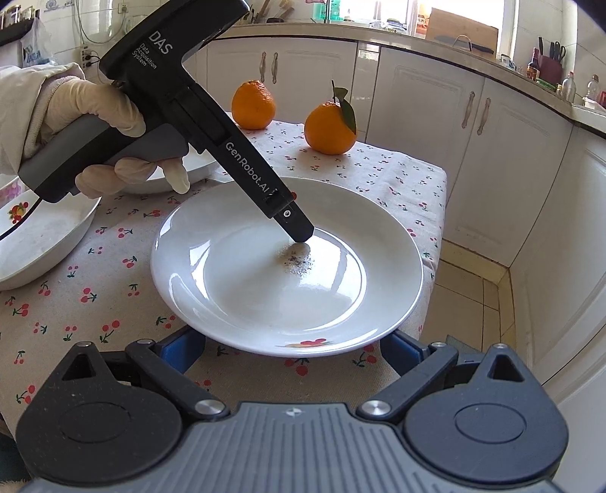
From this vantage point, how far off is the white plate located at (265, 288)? 16.6 cm.
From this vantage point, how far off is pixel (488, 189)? 84.4 cm.
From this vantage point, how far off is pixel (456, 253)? 105.3 cm.
